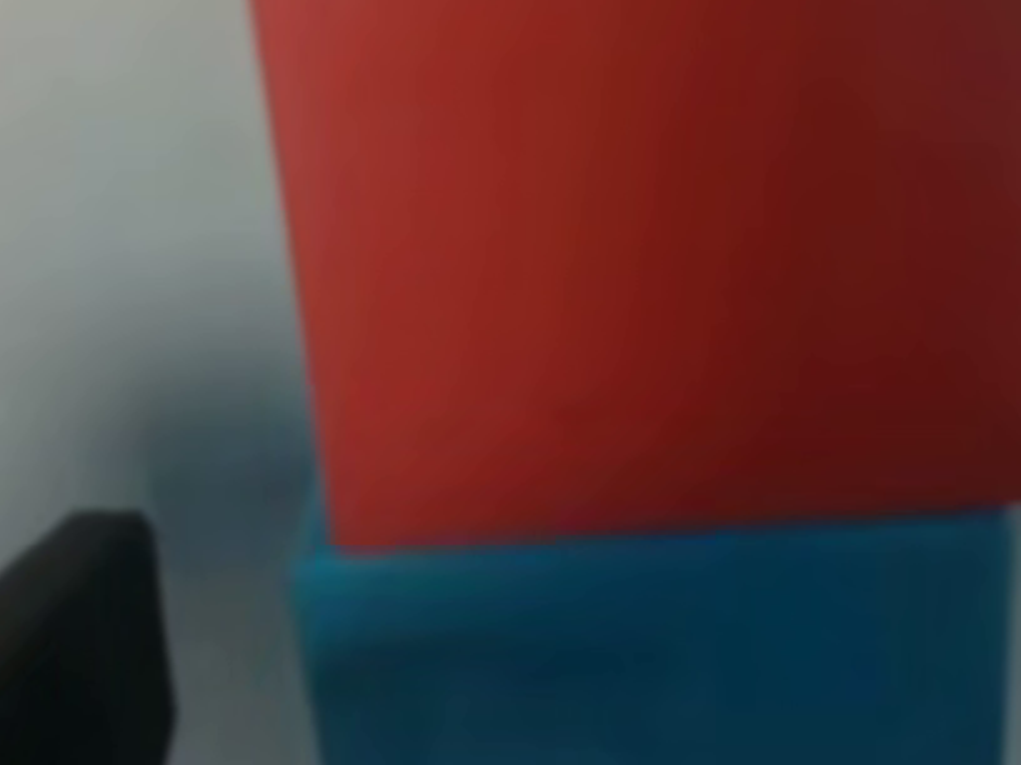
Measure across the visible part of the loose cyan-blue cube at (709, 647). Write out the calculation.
Physical span ≈ 4.0 cm
Opposite edges: (304, 647), (1007, 647)
Apparent span = 1007 − 304 = 703 px
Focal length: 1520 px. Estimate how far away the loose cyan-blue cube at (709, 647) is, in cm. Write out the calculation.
Depth = focal length × physical span / apparent span = 1520 × 4.0 / 703 = 8.6 cm
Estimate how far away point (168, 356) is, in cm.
12.7
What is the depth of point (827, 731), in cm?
9.0
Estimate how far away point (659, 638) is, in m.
0.09
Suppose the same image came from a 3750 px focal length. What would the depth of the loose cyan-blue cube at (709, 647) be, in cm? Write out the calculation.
Depth = focal length × physical span / apparent span = 3750 × 4.0 / 703 = 21.3 cm
